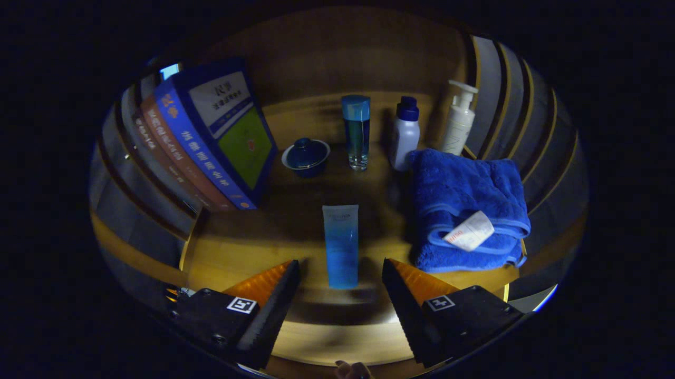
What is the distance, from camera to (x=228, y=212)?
24.3 cm

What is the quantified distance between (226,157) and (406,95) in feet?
0.98

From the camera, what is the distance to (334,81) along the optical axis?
0.22 metres

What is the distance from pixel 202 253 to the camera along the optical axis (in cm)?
19.7

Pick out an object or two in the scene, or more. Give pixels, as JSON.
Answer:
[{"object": "wooden bench", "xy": [248, 247]}, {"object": "flat blue-and-white plastic squeeze tube", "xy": [340, 245]}]

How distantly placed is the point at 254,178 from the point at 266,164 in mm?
50

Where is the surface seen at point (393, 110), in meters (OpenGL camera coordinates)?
(0.090, 0.175, -0.261)

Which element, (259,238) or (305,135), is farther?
(305,135)

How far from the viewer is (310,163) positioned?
0.797 ft

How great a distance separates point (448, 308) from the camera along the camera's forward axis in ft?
0.17

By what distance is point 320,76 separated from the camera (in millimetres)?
208

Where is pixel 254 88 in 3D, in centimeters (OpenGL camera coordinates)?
(-15.3, 21.8, -21.5)

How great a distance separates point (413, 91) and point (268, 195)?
31.5 centimetres

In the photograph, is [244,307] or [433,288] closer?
[244,307]

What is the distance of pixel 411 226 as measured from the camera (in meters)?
0.20

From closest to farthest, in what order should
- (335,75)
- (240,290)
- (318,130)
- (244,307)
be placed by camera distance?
(244,307) < (240,290) < (335,75) < (318,130)

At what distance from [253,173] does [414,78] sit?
12.50 inches

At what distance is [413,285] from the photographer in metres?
0.09
